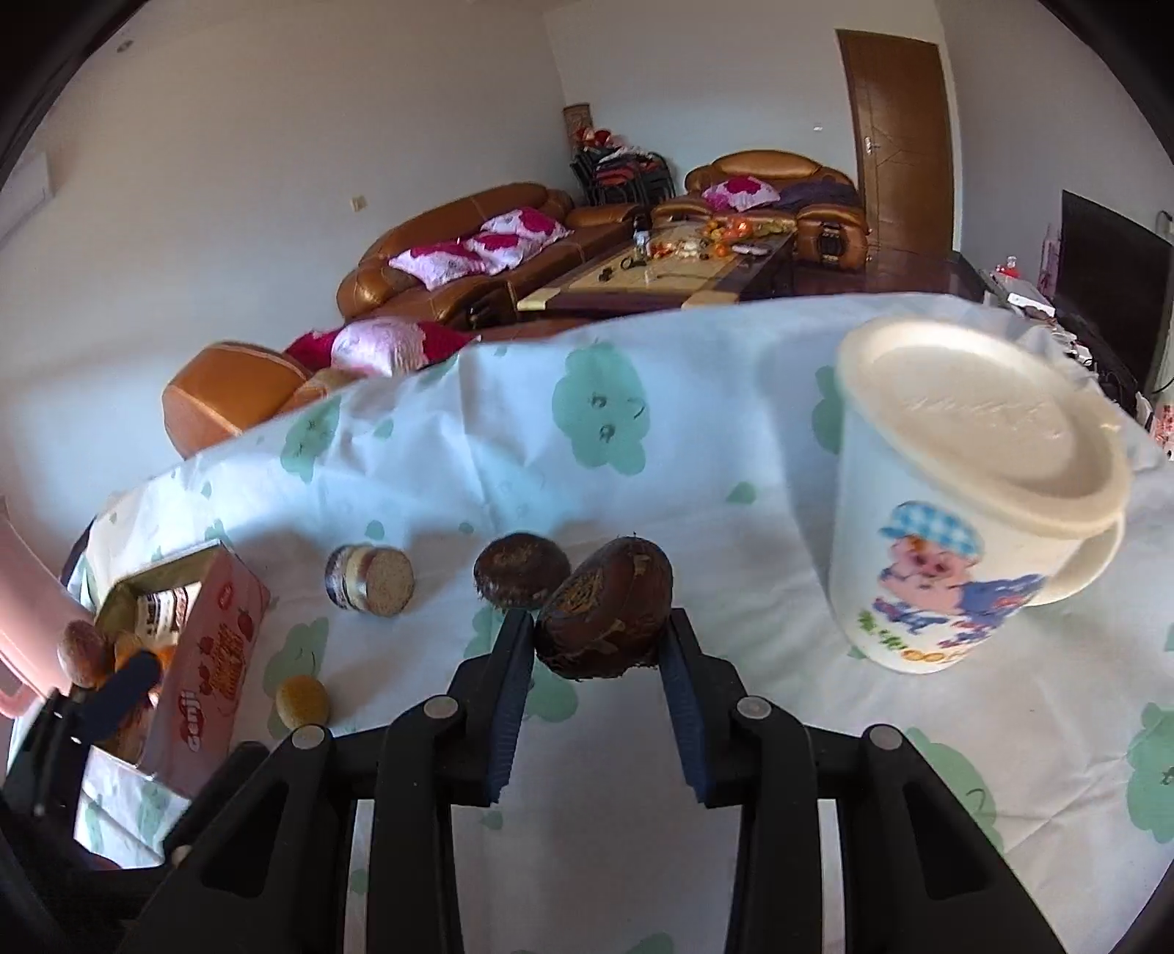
Question: Does reaching the small yellow fruit at (x=303, y=704) with the camera take a longer move than reaching the white cup at (x=955, y=511)?
Answer: yes

Question: Assuming the lens faces south, is the small yellow fruit at (x=303, y=704) east or west of the white cup at (x=955, y=511)?
Answer: east

Question: Suppose the white cup at (x=955, y=511) is centered in the frame; which way should the camera turn to center the dark brown wrinkled fruit at (x=601, y=624) instead, right or left?
Answer: left

Question: Ranking the objects by how close they appear to the image's bottom edge, closest first, does the white cup at (x=955, y=511) rank above the small yellow fruit at (x=303, y=704)?
Answer: no

Question: Were the dark brown wrinkled fruit at (x=601, y=624) and the small yellow fruit at (x=303, y=704) swapped, would the camera then see the small yellow fruit at (x=303, y=704) to the left or right of the dark brown wrinkled fruit at (x=601, y=624)?
Answer: right

Question: In image coordinates where y increases downward, which object has the smaller y value: the white cup at (x=955, y=511) or the small yellow fruit at (x=303, y=704)?
Answer: the white cup

